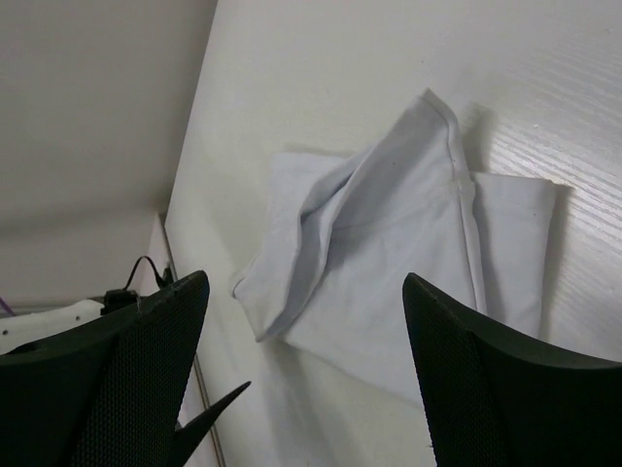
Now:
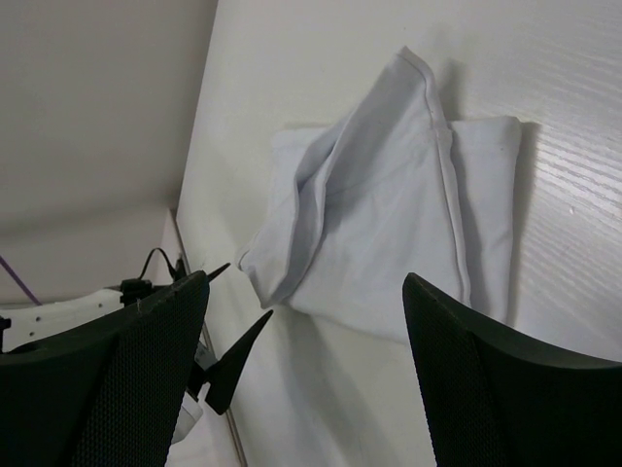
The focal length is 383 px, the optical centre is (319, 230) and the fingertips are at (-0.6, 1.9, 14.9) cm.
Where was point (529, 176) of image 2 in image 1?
[562, 245]
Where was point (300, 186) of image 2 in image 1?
[303, 218]
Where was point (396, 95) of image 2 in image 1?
[415, 140]
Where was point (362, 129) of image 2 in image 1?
[375, 170]
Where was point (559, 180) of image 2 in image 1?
[597, 254]
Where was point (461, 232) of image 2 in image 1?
[483, 295]
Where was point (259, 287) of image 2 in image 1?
[254, 319]
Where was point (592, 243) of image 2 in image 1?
out of view
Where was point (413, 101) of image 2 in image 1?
[433, 146]
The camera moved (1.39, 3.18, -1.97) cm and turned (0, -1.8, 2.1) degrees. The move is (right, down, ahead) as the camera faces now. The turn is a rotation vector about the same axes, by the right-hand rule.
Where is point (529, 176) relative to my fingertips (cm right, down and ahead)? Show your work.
Match in image 1: (562, 245)
Lens distortion: small
Without the rotation = (562, 245) rotated by (0, 1.8, -2.1) degrees = (580, 236)
Parallax in y = 236 - 176 = 60 px
Pixels from centre = 236 - 230 = 6 px
Depth = (focal length · move down - pixels from centre · move ahead) / parallax = (383 · 3.18 - 6 · (-1.97)) / 60 = (1217.94 - (-11.82)) / 60 = 1229.76 / 60 = 20.5 cm
Right of the camera = (x - centre x) · depth / focal length = (529 - 319) · 20.5 / 383 = 11.2 cm
Down from the camera = (y - centre y) · depth / focal length = (176 - 230) · 20.5 / 383 = -2.9 cm
From the fingertips = (right, down, depth) - fingertips = (11.2, -2.9, 20.5) - (-0.6, 1.9, 14.9) = (11.8, -4.8, 5.6) cm
Between the fingers? no
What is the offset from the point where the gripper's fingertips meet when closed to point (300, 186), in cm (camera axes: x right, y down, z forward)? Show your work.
Match in image 1: (303, 218)
Lens distortion: small
Without the rotation = (303, 218) rotated by (0, 1.8, -2.1) degrees = (315, 218)
Parallax in y = 218 - 186 = 32 px
Pixels from centre = 218 - 230 = -12 px
Depth = (focal length · move down - pixels from centre · move ahead) / parallax = (383 · 3.18 - (-12) · (-1.97)) / 32 = (1217.94 - 23.64) / 32 = 1194.3 / 32 = 37.3 cm
Right of the camera = (x - centre x) · depth / focal length = (300 - 319) · 37.3 / 383 = -1.9 cm
Down from the camera = (y - centre y) · depth / focal length = (186 - 230) · 37.3 / 383 = -4.3 cm
From the fingertips = (right, down, depth) - fingertips = (-1.9, -4.3, 37.3) - (-0.6, 1.9, 14.9) = (-1.3, -6.2, 22.4) cm
Between the fingers? no
